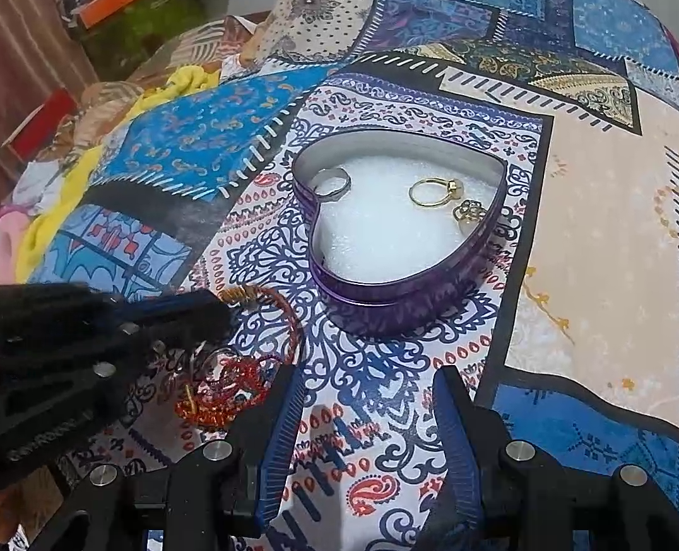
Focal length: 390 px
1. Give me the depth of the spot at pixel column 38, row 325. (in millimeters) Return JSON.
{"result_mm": 131}
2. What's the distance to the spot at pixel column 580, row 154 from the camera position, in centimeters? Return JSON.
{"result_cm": 20.8}
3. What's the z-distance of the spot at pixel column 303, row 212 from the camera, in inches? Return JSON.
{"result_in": 7.2}
